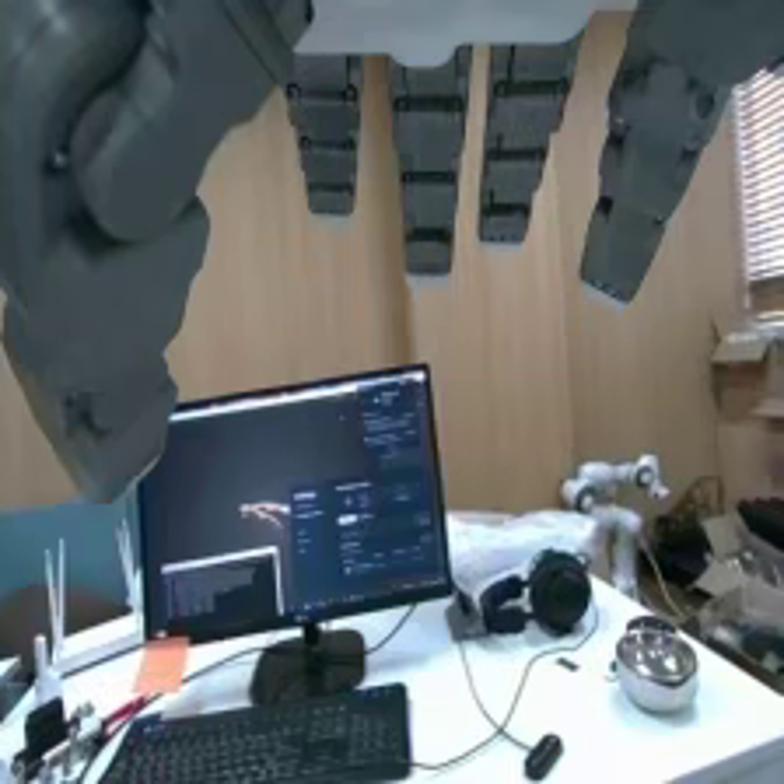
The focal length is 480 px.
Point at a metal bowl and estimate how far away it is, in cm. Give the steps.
Location: (656, 663)
Endpoints: (617, 666), (694, 666)
Size in pixels = 694 - 617 = 77 px
True size ≈ 10.6 cm
Depth = focal length × true size / size in pixels = 480 × 10.6 / 77 = 66.1 cm
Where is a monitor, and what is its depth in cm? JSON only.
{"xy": [299, 509], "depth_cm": 87.2}
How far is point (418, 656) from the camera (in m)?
0.879
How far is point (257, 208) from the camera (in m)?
2.584
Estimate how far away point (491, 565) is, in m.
0.982
